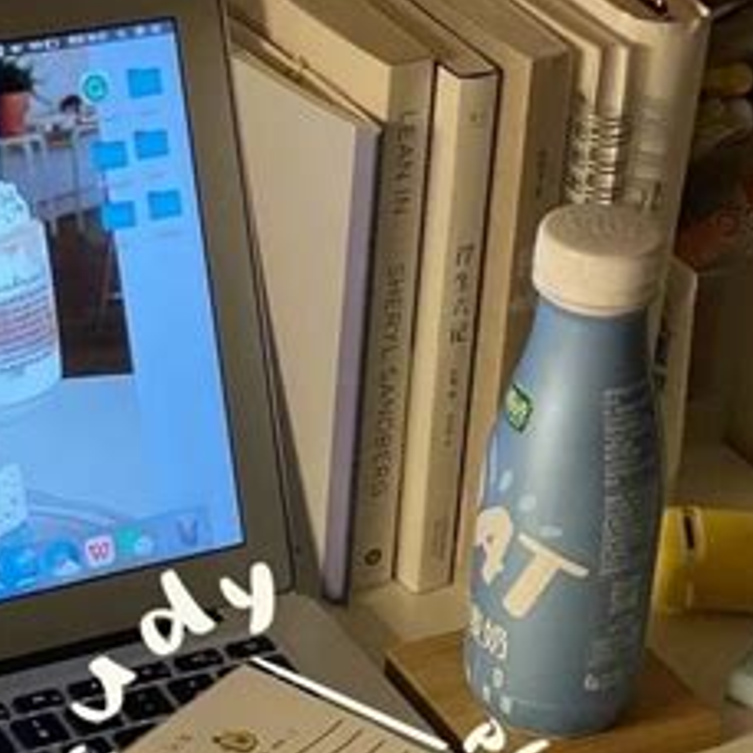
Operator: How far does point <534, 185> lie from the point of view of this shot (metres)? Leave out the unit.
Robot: 1.32
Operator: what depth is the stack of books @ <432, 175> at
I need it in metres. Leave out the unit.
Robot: 1.32
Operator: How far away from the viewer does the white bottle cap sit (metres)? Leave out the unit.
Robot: 1.22
